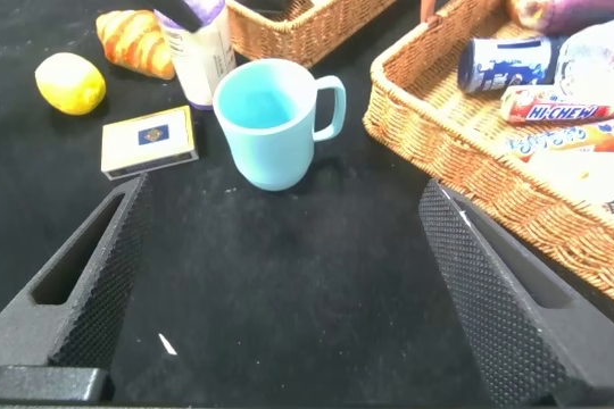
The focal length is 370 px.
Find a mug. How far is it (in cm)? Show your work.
Location: (267, 108)
Endpoints: (227, 76), (314, 147)
Size in pixels = √((314 − 227)² + (147 − 76)²) = 112 px
True size ≈ 9.4 cm
Depth = focal length × true size / size in pixels = 370 × 9.4 / 112 = 31.1 cm
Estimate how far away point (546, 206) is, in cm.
26.1
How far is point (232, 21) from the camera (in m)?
0.42
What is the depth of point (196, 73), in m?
0.37
